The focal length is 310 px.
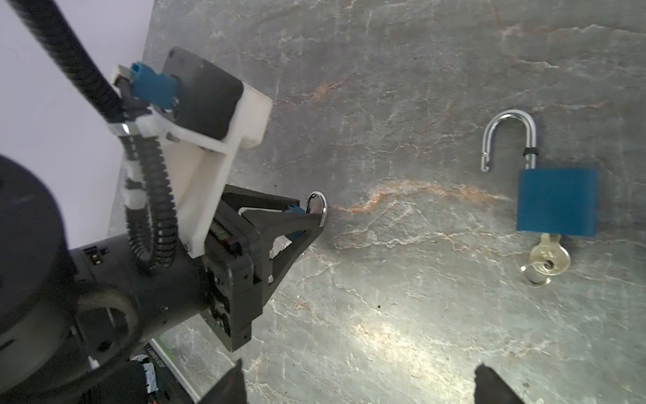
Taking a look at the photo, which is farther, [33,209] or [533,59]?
[533,59]

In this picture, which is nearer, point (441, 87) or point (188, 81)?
point (188, 81)

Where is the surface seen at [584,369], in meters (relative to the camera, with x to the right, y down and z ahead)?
(0.143, 0.086, 0.149)

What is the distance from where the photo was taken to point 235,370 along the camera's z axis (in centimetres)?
9.6

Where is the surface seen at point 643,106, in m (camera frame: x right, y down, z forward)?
(0.169, -0.048, 0.143)

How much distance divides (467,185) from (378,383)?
154 mm

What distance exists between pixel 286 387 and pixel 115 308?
0.606 ft

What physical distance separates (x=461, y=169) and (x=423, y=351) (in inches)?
4.81

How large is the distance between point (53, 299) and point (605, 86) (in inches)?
10.28

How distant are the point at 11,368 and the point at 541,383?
0.765ft

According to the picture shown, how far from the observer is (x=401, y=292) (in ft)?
0.729

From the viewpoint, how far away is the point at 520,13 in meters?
0.186

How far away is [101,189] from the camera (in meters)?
0.630

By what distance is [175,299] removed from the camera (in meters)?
0.174

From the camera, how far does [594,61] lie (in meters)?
0.158

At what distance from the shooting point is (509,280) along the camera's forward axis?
0.177 meters

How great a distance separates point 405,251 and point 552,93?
13.3 centimetres

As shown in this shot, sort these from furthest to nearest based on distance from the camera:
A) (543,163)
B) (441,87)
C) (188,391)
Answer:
(188,391) > (441,87) > (543,163)

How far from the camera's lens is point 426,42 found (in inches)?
8.90

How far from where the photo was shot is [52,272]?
3.96 inches

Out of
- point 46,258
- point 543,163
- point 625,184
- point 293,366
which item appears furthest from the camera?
point 293,366

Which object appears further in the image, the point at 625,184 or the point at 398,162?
the point at 398,162

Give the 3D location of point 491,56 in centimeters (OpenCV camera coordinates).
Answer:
(11.4, -9.1, 19.5)
